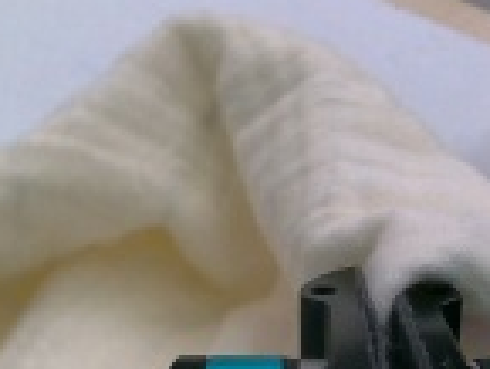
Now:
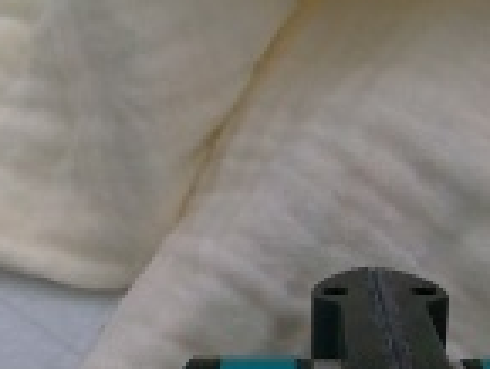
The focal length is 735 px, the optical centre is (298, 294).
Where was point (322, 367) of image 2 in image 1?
on the gripper
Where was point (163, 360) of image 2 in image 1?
out of view
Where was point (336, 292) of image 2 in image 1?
on the gripper
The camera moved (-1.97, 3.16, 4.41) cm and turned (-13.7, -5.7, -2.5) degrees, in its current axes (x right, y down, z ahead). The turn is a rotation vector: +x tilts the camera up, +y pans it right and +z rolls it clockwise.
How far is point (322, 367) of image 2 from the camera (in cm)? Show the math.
In image 1: it moves with the camera, so can't triangulate
Depth ≈ 8.5 cm
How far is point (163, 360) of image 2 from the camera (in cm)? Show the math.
In image 1: out of view, so can't triangulate
Depth ≈ 10.0 cm
